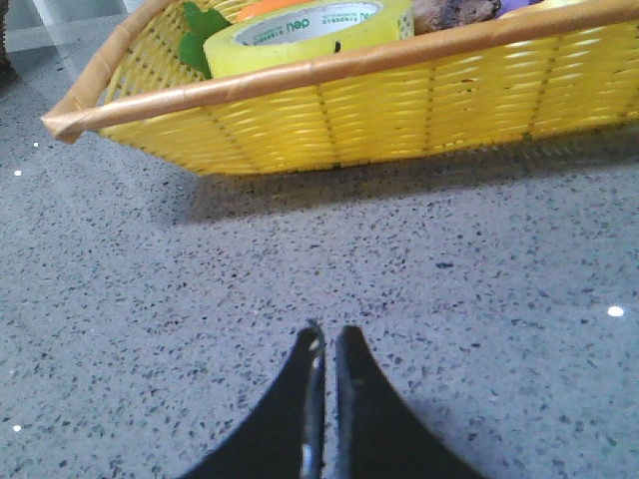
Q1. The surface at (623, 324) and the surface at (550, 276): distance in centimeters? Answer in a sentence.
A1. The estimated distance from the surface at (550, 276) to the surface at (623, 324) is 2.7 centimeters.

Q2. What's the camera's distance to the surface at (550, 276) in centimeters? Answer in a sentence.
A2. The scene depth at the surface at (550, 276) is 17.6 centimeters.

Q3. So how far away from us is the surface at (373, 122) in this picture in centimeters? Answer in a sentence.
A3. The surface at (373, 122) has a depth from the camera of 21.2 centimeters.

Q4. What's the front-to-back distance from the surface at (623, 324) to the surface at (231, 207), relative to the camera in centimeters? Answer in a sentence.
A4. The range offset of the surface at (231, 207) beyond the surface at (623, 324) is 8.9 centimeters.

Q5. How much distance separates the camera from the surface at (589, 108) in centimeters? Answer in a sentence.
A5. From the lens, the surface at (589, 108) is about 21.4 centimeters away.

